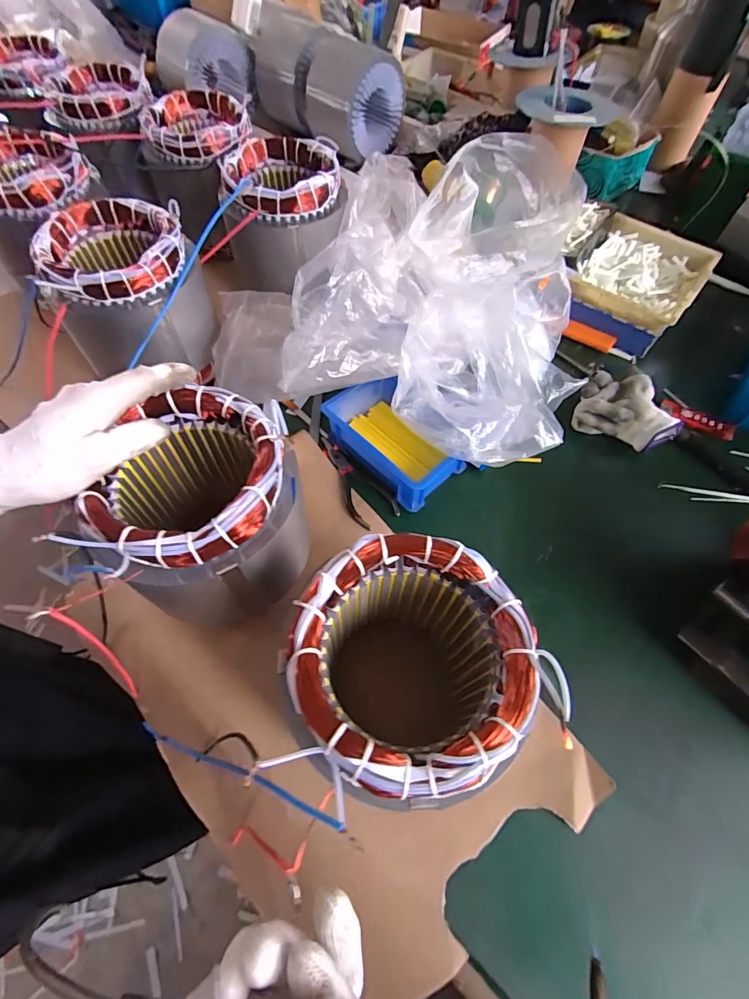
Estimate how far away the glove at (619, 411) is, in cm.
51.8
